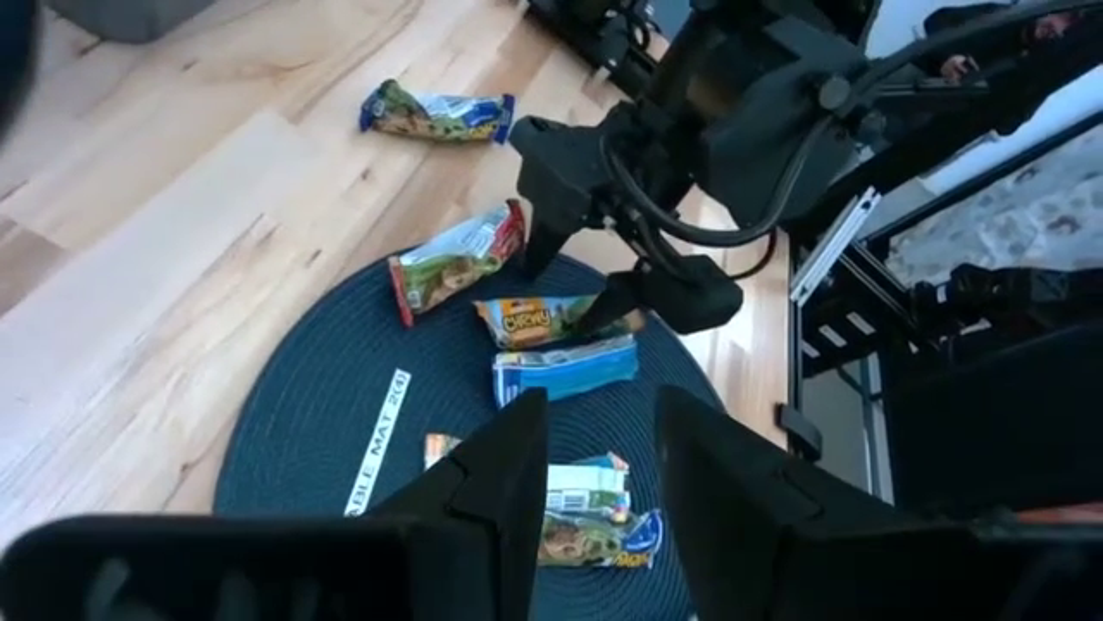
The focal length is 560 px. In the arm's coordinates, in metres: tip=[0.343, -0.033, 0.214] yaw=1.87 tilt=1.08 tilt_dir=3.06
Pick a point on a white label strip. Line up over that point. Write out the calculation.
White label strip: pixel (400, 382)
Spot straight below the gripper: (308, 580)
Gap right in the image: about 0.024 m
Gap up in the image: about 0.108 m
Image right, in the arm's axes = (cos(yaw), sin(yaw)) = (cos(1.87), sin(1.87)) = (-0.295, 0.956)
Image up, in the arm's axes = (-sin(yaw), cos(yaw)) = (-0.956, -0.295)
Move = gap right * image right + gap up * image up = 0.024 * (-0.295, 0.956) + 0.108 * (-0.956, -0.295) = (-0.110, -0.009) m
Goal = tip + move = (0.343, -0.033) + (-0.110, -0.009) = (0.233, -0.042) m
Distance to move = sqrt((-0.110)^2 + (-0.009)^2) = 0.110 m
Lined up before the move (within 0.02 m)? 0.110 >= 0.02, so no
